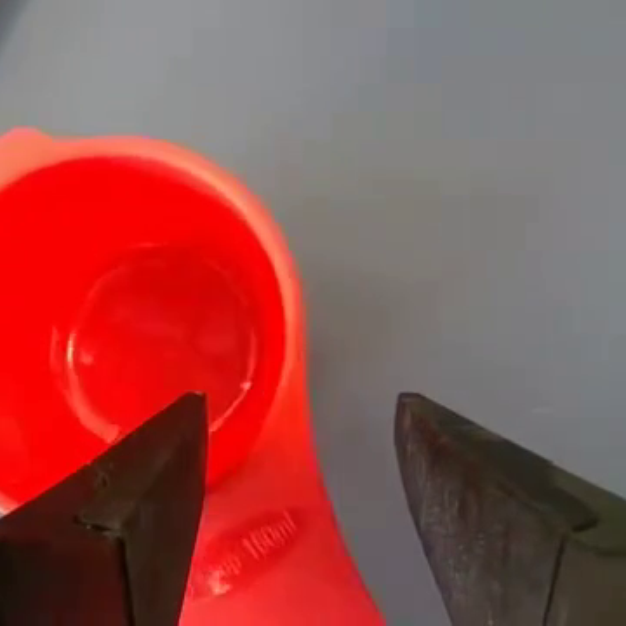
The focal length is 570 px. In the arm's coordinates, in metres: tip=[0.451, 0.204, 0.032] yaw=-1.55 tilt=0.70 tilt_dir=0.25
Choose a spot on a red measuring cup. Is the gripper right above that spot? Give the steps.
Red measuring cup: at (99, 339)
Going straight down, the gripper lands at: (303, 416)
Gap right in the picture ≈ -0.049 m
Gap up in the picture ≈ 0.021 m
Picture right, in the arm's axes = (cos(yaw), sin(yaw)) = (cos(-1.55), sin(-1.55)) = (0.021, -1.000)
Picture up, in the arm's axes = (-sin(yaw), cos(yaw)) = (1.000, 0.021)
Move = gap right × picture right + gap up × picture up = -0.049 × (0.021, -1.000) + 0.021 × (1.000, 0.021) = (0.020, 0.049) m
Target = tip + move = (0.451, 0.204) + (0.020, 0.049) = (0.471, 0.253) m
Distance to move = √(0.020² + 0.049²) = 0.053 m
Lined up (within 0.02 m)? 0.053 ≥ 0.02, so no
